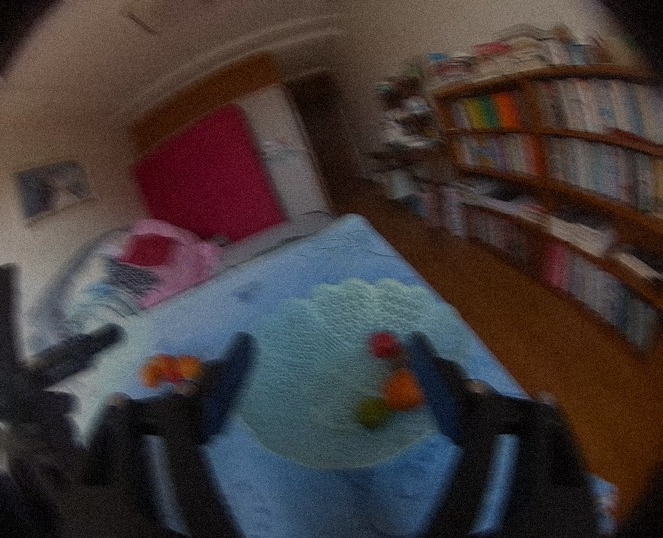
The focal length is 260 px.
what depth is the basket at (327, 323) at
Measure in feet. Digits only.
1.0
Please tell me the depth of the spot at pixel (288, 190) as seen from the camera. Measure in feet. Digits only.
10.9
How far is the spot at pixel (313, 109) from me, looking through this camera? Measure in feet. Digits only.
15.5
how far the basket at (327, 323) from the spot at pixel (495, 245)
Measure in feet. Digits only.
5.4
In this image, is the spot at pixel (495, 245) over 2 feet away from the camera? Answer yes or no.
yes
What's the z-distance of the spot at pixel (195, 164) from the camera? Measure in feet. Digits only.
9.0
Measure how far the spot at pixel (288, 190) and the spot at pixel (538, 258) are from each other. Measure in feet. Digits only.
9.9
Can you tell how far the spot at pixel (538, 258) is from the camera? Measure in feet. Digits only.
3.5
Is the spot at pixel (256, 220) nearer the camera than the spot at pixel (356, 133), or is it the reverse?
spot at pixel (256, 220)
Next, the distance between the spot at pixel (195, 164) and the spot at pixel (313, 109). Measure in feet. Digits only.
10.6
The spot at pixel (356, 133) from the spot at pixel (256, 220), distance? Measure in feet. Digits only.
8.9
